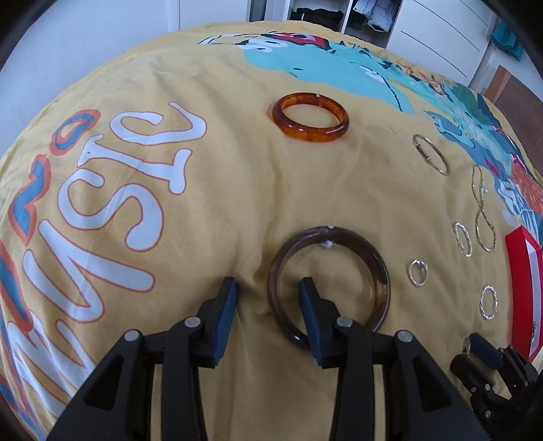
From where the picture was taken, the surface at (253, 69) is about 22.7 cm away.
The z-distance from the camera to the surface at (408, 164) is 17.2 cm.
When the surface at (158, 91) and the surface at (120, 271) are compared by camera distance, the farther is the surface at (158, 91).
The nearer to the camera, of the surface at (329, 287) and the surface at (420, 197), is the surface at (329, 287).
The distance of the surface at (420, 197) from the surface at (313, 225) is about 12.0 cm.
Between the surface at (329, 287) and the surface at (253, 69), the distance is 28.5 cm.
